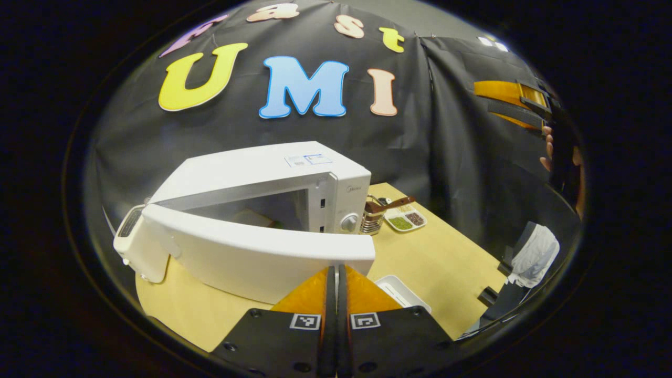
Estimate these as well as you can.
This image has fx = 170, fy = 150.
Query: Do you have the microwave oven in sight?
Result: yep
